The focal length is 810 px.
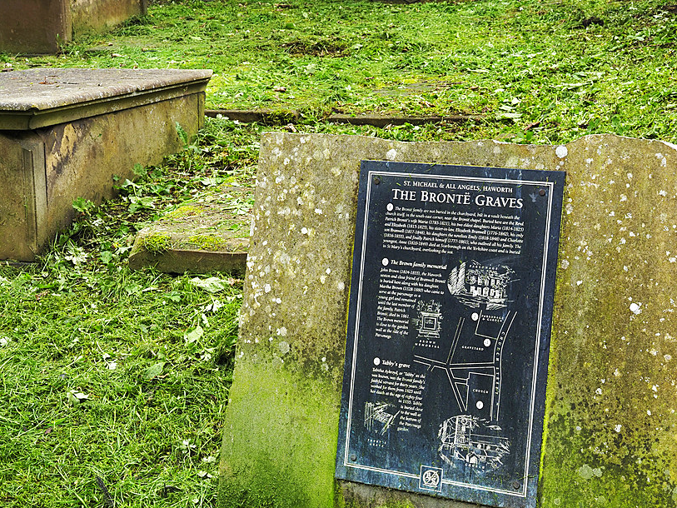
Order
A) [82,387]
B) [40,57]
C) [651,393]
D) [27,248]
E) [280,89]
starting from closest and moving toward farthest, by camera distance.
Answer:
[651,393] < [82,387] < [27,248] < [280,89] < [40,57]

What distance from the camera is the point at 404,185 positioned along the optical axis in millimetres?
2526

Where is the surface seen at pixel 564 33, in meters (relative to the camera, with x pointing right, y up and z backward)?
(2.34, 2.29, -8.48)

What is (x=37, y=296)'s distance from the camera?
13.2 feet

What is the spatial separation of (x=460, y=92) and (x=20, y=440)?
469 cm

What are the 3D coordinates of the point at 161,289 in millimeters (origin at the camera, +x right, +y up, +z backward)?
(-885, -177, -4028)

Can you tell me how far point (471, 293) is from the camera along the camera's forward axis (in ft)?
8.05

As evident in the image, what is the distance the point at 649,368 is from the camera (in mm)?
2342

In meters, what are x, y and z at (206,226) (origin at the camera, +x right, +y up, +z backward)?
(-0.73, 0.15, -4.43)

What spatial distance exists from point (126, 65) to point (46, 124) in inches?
161

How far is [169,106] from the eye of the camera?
5433 millimetres

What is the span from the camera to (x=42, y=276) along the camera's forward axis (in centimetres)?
414

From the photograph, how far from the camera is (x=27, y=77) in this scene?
533 cm

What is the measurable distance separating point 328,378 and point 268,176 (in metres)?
0.68

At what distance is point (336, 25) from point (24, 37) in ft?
11.9

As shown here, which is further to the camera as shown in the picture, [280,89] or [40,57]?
[40,57]

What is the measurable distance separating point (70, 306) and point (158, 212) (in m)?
0.98

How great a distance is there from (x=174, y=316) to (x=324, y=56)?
17.3 feet

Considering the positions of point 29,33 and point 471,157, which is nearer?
point 471,157

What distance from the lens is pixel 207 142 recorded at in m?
5.83

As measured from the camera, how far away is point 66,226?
4.44 meters

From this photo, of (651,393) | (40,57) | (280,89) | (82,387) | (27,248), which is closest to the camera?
(651,393)

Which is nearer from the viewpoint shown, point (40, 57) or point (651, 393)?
point (651, 393)
